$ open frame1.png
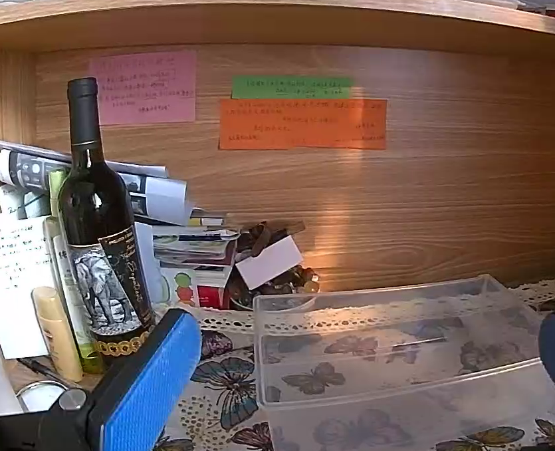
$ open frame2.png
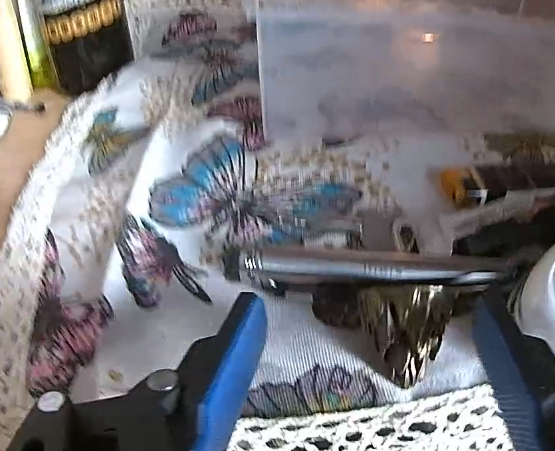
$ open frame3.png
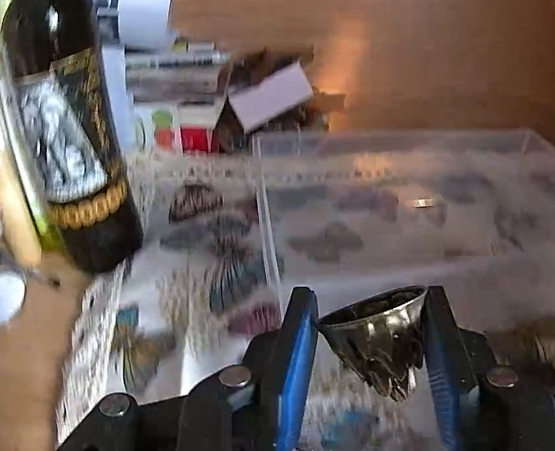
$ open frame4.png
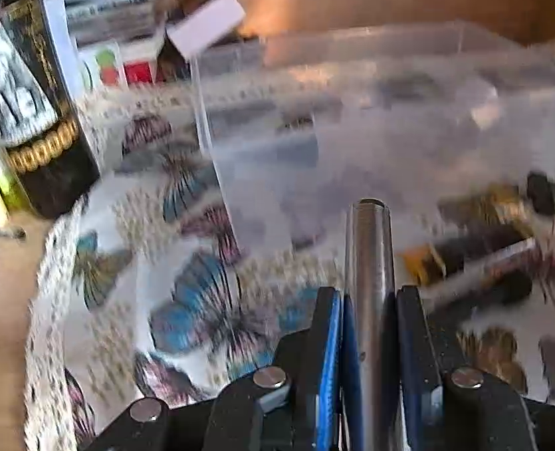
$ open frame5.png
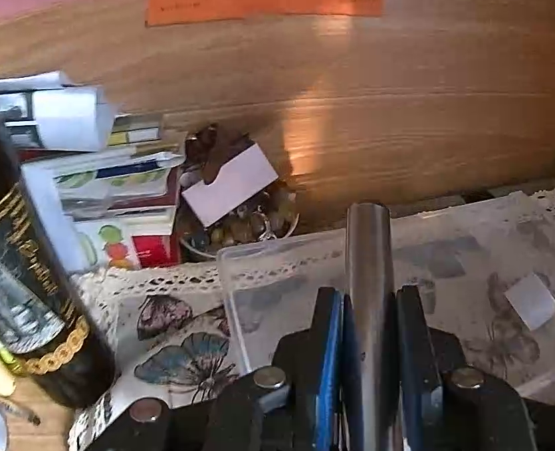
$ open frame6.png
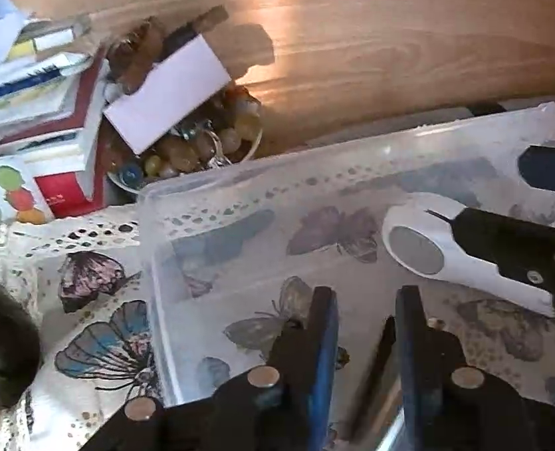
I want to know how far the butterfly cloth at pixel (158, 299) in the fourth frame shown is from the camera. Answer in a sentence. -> The butterfly cloth at pixel (158, 299) in the fourth frame shown sits 0.214 meters from the camera.
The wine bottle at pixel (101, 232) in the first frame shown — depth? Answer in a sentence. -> The distance from the camera to the wine bottle at pixel (101, 232) in the first frame shown comes out to 0.319 meters.
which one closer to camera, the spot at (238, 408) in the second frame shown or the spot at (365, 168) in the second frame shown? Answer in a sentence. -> For the spot at (238, 408) in the second frame shown versus the spot at (365, 168) in the second frame shown, closer to the camera is the spot at (238, 408) in the second frame shown.
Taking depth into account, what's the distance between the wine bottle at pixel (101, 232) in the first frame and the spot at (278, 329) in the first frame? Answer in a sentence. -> Between the wine bottle at pixel (101, 232) in the first frame and the spot at (278, 329) in the first frame, the distance is 0.213 meters.
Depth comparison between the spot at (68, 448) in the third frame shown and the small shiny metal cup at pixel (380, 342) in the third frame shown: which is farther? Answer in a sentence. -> Between the spot at (68, 448) in the third frame shown and the small shiny metal cup at pixel (380, 342) in the third frame shown, the greater distance from the camera belongs to the small shiny metal cup at pixel (380, 342) in the third frame shown.
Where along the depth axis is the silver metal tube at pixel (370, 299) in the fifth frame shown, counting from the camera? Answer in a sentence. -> The photo places the silver metal tube at pixel (370, 299) in the fifth frame shown at a depth of 0.113 meters.
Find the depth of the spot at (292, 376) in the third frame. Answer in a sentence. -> Seen from the camera, the spot at (292, 376) in the third frame lies at a depth of 0.083 meters.
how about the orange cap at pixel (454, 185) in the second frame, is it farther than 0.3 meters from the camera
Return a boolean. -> false
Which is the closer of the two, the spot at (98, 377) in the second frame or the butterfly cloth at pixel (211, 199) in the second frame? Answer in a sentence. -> Between the spot at (98, 377) in the second frame and the butterfly cloth at pixel (211, 199) in the second frame, the one more in the foreground is the spot at (98, 377) in the second frame.
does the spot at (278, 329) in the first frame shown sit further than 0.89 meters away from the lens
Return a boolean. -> false
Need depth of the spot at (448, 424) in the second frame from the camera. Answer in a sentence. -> As far as I can tell, the spot at (448, 424) in the second frame is 0.108 meters from the camera.
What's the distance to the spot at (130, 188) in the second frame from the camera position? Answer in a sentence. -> From where the picture was taken, the spot at (130, 188) in the second frame is about 0.186 meters away.
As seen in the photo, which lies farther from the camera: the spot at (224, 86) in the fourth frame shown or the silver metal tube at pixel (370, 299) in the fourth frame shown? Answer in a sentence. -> When the spot at (224, 86) in the fourth frame shown and the silver metal tube at pixel (370, 299) in the fourth frame shown are compared by camera distance, the farther is the spot at (224, 86) in the fourth frame shown.
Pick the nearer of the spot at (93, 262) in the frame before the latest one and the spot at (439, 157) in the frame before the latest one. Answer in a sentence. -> Measured from the camera, the closer of the spot at (93, 262) in the frame before the latest one and the spot at (439, 157) in the frame before the latest one is the spot at (93, 262) in the frame before the latest one.
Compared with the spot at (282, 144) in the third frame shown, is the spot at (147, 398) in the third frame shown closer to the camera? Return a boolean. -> true
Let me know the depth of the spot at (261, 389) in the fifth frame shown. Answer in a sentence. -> The distance from the camera to the spot at (261, 389) in the fifth frame shown comes out to 0.078 meters.
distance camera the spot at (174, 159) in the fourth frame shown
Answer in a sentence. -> As far as I can tell, the spot at (174, 159) in the fourth frame shown is 0.308 meters from the camera.
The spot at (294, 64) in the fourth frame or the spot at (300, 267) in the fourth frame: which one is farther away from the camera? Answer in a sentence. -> Measured from the camera, the farther of the spot at (294, 64) in the fourth frame and the spot at (300, 267) in the fourth frame is the spot at (294, 64) in the fourth frame.
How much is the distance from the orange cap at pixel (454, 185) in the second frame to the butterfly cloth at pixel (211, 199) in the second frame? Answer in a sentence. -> The orange cap at pixel (454, 185) in the second frame and the butterfly cloth at pixel (211, 199) in the second frame sit about 0.113 meters from each other.
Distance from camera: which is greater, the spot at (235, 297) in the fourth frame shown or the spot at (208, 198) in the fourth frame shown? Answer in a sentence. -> Checking the spot at (235, 297) in the fourth frame shown against the spot at (208, 198) in the fourth frame shown, the farther from the camera turns out to be the spot at (208, 198) in the fourth frame shown.
